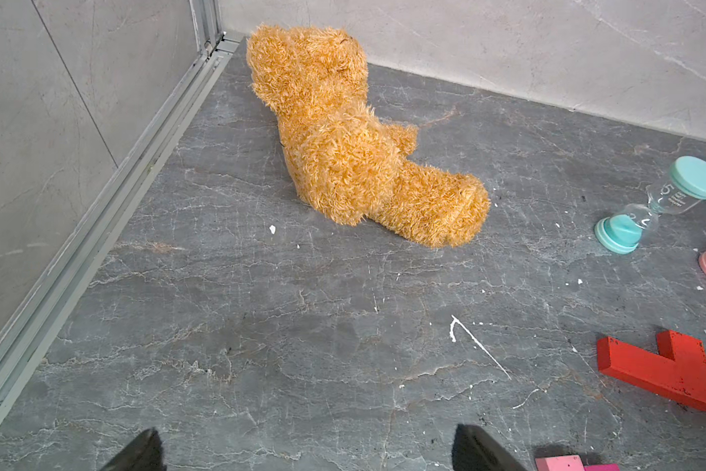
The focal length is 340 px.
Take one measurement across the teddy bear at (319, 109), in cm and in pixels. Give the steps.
True size ≈ 24.0 cm
Edges: (252, 34), (440, 246)
Apparent size = sqrt((440 - 252)^2 + (246 - 34)^2) = 283 px
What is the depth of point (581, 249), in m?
0.374
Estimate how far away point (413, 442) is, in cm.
27.1
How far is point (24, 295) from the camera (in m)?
0.352
